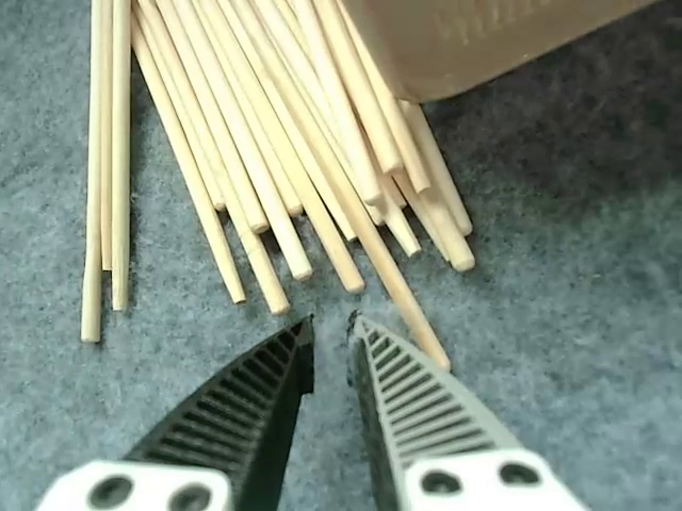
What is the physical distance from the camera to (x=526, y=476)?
0.074m

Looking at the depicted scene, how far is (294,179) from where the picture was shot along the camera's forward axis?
14.0 centimetres

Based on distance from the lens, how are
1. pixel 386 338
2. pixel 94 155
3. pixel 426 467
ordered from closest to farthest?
pixel 426 467 → pixel 386 338 → pixel 94 155

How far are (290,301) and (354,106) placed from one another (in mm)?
58

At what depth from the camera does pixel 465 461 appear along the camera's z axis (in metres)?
0.075

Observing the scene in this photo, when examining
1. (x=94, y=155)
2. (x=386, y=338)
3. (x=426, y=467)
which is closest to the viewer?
(x=426, y=467)

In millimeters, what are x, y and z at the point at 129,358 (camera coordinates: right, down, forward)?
(-63, 34, 153)

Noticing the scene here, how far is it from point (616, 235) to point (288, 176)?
8.7cm

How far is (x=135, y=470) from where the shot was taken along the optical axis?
73 millimetres

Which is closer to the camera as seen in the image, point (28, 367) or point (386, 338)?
point (386, 338)

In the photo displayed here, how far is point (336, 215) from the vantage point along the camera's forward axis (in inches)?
5.44

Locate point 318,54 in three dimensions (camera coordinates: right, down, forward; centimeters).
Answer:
(-0.4, -5.3, 13.1)

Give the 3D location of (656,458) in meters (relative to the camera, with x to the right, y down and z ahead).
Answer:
(0.078, 0.050, 0.115)

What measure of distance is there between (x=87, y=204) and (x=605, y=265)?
0.151 m

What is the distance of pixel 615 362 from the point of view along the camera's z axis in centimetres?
11.8

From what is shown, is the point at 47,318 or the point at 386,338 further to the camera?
the point at 47,318

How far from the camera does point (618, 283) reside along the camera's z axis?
0.389 ft

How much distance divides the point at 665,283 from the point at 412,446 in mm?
78

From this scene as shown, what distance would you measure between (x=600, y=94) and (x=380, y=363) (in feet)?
0.295

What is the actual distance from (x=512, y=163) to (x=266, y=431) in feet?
0.302

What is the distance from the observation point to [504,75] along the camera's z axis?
13.2 centimetres

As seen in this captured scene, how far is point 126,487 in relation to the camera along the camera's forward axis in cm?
7.2

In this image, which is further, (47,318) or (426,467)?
(47,318)
